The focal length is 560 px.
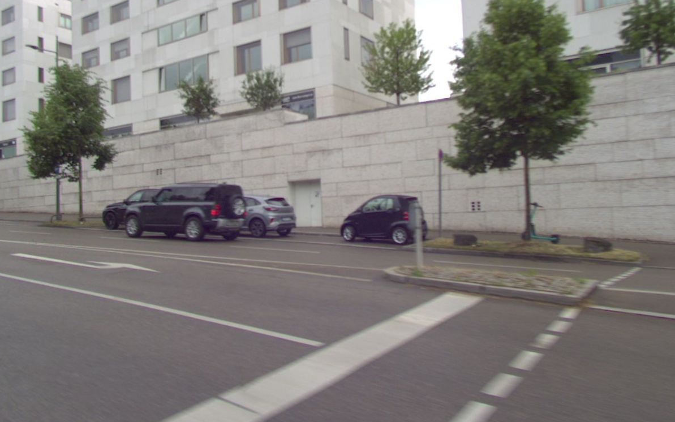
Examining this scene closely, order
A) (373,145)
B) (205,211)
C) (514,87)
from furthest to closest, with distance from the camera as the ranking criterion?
(373,145) → (205,211) → (514,87)

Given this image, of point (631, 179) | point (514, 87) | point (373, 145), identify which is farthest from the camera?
point (373, 145)

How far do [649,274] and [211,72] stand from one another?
31.0m

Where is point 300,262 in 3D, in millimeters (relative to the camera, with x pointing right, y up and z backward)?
(-874, -1131, -12920)

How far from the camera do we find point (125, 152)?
34988 mm

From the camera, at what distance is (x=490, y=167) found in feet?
56.1

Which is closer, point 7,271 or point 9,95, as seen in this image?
point 7,271

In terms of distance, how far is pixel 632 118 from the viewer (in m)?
20.5

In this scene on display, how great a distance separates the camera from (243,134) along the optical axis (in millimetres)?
29863

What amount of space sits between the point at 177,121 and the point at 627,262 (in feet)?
105

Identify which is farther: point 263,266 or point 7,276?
point 263,266

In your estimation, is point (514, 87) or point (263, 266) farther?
point (514, 87)

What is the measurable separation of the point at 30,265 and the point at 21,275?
5.60 feet

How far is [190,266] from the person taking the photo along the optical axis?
1111 centimetres

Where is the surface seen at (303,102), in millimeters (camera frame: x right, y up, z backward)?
(-2060, 6373, -33679)

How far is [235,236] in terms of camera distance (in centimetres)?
1795

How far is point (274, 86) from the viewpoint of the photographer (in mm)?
30346

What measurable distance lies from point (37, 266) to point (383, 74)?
23.2m

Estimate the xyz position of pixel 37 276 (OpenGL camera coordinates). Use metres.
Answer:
(-5.39, -1.15, -9.86)

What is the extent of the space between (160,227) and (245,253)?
15.1 ft

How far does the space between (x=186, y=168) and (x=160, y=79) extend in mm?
11798

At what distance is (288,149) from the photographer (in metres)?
28.2

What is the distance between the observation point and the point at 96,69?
44854 mm
